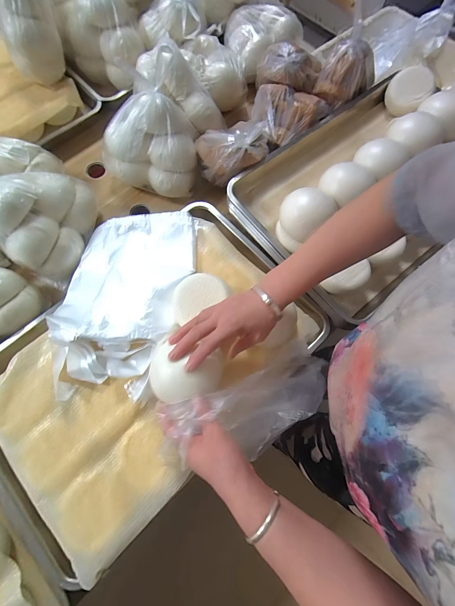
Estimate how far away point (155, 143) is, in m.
0.509
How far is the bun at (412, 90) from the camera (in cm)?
63.2
